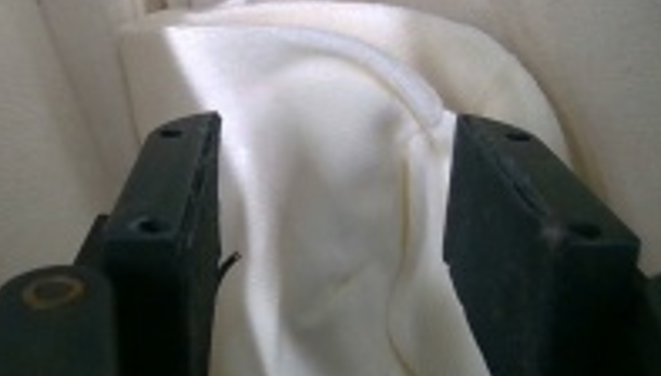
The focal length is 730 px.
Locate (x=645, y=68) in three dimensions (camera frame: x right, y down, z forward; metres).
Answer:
(0.044, -0.017, 0.105)

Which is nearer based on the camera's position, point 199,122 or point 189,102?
point 199,122

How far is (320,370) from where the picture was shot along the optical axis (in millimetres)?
126

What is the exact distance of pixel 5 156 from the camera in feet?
0.340

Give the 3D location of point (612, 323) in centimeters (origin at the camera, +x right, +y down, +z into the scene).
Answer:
(2.7, 1.3, 7.5)

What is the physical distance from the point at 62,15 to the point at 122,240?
0.102 metres

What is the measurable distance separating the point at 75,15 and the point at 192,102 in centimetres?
4.6

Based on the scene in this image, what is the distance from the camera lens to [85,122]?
15.6 centimetres

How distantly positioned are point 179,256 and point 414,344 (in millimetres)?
68

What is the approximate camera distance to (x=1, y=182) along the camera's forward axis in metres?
0.093

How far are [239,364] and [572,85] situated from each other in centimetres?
7.6

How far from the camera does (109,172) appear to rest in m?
0.158

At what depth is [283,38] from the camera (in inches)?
4.98

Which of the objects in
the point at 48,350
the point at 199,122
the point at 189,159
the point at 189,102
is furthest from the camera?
the point at 189,102

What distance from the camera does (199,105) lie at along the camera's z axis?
0.130 metres

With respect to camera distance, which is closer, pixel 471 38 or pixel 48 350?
pixel 48 350

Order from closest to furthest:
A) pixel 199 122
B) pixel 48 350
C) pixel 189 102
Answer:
pixel 48 350 → pixel 199 122 → pixel 189 102

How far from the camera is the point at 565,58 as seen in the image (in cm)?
13.0

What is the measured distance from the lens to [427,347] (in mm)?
130

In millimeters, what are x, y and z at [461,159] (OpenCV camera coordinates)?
(17, -4, 98)

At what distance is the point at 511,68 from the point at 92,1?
0.090m

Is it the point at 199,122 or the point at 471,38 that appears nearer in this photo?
the point at 199,122

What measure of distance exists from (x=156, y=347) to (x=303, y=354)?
55mm
